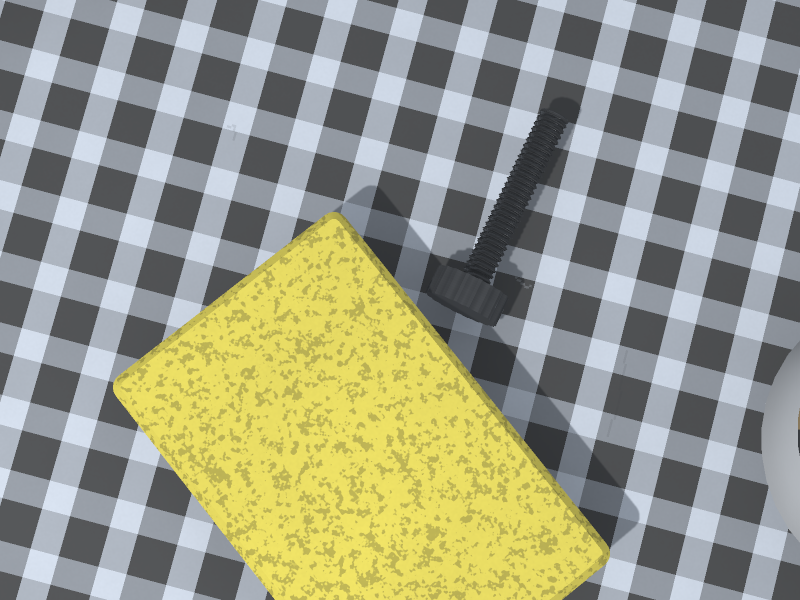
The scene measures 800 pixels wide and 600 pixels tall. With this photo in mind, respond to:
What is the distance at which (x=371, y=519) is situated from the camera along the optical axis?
451 mm

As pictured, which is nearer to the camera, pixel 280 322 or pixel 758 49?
pixel 280 322

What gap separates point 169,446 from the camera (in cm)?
45.2

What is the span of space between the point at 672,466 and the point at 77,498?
14.7 cm

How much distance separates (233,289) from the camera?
0.458 meters

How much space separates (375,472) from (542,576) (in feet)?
0.150

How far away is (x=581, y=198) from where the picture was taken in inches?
19.23

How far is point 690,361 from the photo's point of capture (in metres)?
0.484

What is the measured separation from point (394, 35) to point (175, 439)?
11.9cm

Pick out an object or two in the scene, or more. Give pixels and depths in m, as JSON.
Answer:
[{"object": "sponge", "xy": [353, 441], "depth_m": 0.453}]

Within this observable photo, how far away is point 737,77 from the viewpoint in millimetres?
493

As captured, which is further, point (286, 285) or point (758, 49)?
point (758, 49)

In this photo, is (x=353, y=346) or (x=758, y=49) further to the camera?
(x=758, y=49)

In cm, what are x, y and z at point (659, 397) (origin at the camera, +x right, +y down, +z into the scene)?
(6.5, 2.4, 48.3)

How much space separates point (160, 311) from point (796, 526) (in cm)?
16.5

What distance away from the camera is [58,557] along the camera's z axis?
0.474 meters

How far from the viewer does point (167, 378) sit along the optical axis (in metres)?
0.454

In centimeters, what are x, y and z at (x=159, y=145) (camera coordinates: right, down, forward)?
(-6.1, -3.9, 48.7)
